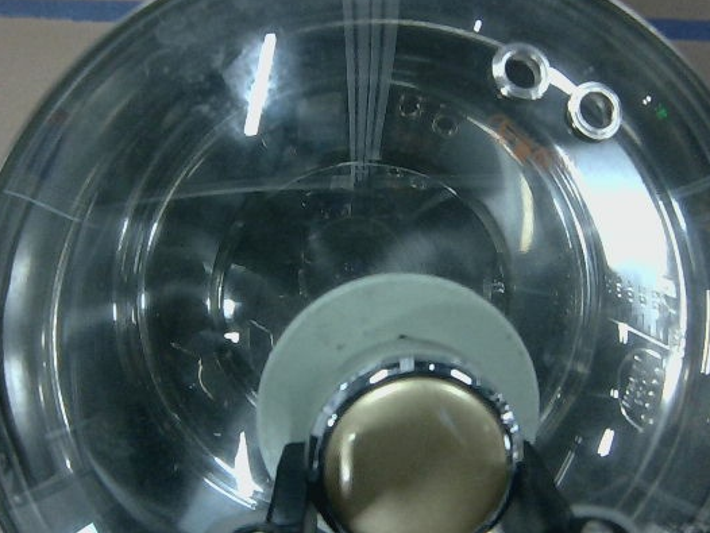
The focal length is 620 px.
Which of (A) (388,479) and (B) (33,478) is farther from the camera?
(B) (33,478)

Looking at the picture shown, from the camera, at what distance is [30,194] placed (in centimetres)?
17.1

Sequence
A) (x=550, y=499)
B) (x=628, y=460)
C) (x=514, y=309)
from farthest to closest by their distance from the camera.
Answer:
(x=514, y=309) > (x=628, y=460) > (x=550, y=499)

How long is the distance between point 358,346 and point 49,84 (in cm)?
22.8

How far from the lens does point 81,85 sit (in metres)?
0.168

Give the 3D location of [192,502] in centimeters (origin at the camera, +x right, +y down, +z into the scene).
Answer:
(-5.8, 8.4, 22.3)

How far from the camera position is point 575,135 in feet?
0.670

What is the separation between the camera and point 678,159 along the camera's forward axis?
188mm

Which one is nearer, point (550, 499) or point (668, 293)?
point (550, 499)

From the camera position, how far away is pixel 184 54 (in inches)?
7.15

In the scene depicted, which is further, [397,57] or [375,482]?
[397,57]

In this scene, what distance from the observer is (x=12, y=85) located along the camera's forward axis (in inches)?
11.53

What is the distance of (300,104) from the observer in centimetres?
21.1

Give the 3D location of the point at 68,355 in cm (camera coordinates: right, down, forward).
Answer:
(-8.9, 2.8, 19.6)

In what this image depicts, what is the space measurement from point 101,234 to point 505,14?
5.56 inches

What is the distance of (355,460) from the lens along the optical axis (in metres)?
0.135

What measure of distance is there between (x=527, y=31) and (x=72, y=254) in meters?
0.154

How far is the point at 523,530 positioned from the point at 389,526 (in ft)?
0.093

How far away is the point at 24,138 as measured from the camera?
0.539 feet

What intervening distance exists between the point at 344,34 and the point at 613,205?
105mm

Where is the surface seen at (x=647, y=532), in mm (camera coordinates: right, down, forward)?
(95, 86, 204)

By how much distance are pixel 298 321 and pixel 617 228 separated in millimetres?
117

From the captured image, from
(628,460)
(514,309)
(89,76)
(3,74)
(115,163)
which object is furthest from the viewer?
(3,74)
